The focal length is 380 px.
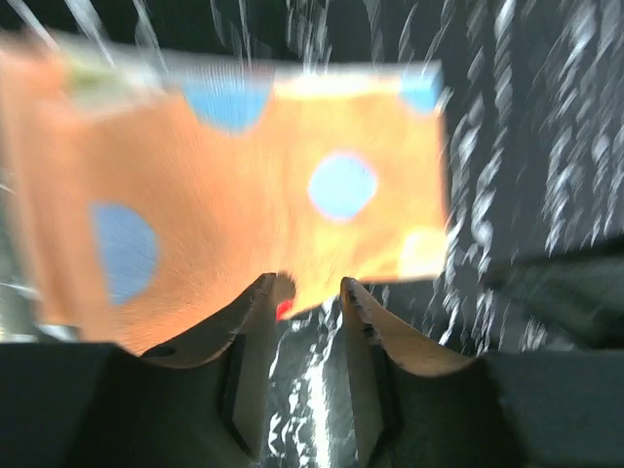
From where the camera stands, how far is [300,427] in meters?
0.286

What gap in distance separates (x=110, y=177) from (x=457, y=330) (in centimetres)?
32.7

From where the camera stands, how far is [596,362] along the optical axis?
33mm

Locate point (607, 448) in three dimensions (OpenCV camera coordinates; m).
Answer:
(0.023, 0.016, 0.029)

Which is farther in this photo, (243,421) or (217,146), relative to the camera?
(217,146)

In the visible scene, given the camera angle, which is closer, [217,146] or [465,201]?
[217,146]

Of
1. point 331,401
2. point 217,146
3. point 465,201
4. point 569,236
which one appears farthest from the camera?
point 569,236

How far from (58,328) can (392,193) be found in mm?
205

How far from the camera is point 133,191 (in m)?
0.179

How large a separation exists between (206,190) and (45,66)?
83 millimetres

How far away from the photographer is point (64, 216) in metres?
0.172

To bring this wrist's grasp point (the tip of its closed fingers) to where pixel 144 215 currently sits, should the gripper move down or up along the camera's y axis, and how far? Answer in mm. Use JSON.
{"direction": "up", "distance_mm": 30}

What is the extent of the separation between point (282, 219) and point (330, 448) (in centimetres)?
20.7

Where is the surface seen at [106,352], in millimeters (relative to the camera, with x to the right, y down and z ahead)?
(-20, 11, 36)

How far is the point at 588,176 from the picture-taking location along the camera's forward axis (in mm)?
443

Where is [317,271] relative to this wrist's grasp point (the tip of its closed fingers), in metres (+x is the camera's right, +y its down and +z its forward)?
(0.004, 0.002, 0.086)

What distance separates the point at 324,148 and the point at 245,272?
8.4 cm

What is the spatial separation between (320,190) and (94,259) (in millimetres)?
123

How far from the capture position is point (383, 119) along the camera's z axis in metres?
0.243

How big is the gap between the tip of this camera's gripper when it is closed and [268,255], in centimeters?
7.2

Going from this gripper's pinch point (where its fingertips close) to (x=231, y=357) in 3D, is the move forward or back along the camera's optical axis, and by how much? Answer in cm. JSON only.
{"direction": "back", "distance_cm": 7.3}

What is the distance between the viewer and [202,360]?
0.069 meters

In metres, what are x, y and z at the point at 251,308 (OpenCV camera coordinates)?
(-0.017, 0.020, 0.106)

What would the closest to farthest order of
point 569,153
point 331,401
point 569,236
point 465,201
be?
1. point 331,401
2. point 465,201
3. point 569,153
4. point 569,236

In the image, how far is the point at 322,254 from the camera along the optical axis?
23.3 cm

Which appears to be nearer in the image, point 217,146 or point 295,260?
point 217,146

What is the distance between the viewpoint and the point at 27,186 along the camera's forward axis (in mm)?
165
